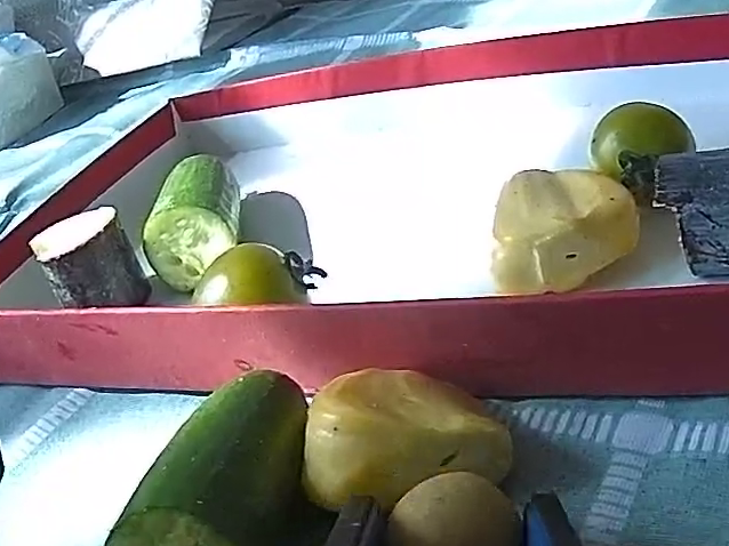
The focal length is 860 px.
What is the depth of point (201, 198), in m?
0.29
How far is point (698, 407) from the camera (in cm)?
19.5
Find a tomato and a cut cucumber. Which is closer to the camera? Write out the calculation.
Tomato: pixel (251, 271), depth: about 23.2 cm
Cut cucumber: pixel (194, 215), depth: about 28.2 cm
Comparison: 23.2 < 28.2
Answer: tomato
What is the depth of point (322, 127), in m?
0.39
